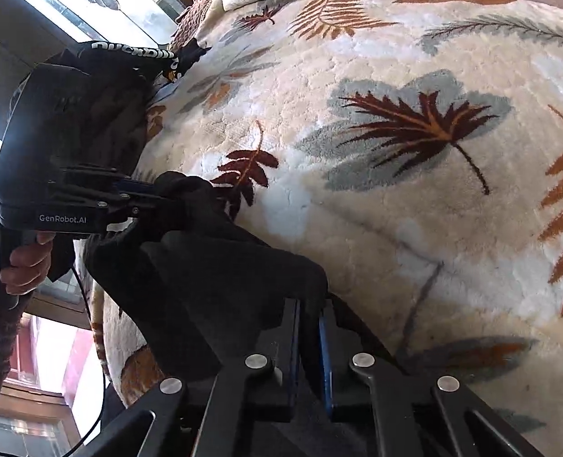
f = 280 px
Query: Does the spot at pixel (x=519, y=164) lie beyond 30 centimetres of the camera?
Result: no
Query: Which one is less deep in the scene, the spot at pixel (x=225, y=12) or the spot at pixel (x=177, y=330)?
Result: the spot at pixel (x=177, y=330)
Query: Is the spot at pixel (x=155, y=235) nearer to the point the photo was taken from than the spot at pixel (x=391, y=152)?
Result: no
Query: The spot at pixel (x=216, y=125) — depth? [centimetres]
Result: approximately 28.4 centimetres
Query: So how far is the spot at pixel (x=225, y=12) from the spot at pixel (x=155, y=235)? [centimetres]
Result: approximately 54.4 centimetres
Query: Camera-to-spot at pixel (x=406, y=126) range? [centimetres]
Result: approximately 17.5 centimetres
